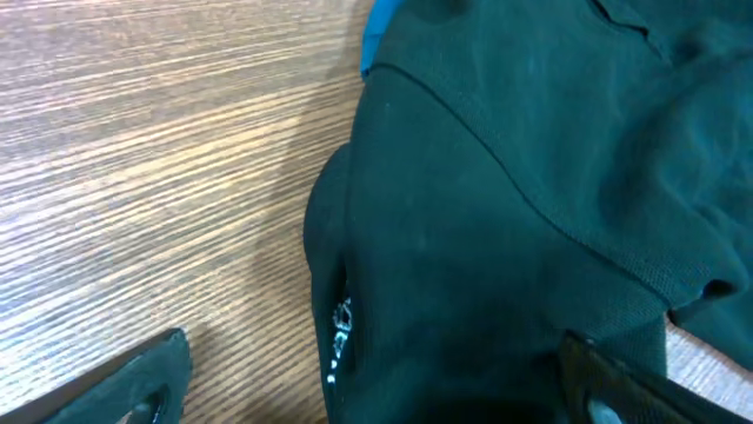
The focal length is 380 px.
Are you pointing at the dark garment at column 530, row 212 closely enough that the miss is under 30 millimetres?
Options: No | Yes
No
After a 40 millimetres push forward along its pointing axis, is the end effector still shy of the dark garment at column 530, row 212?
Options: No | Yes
Yes
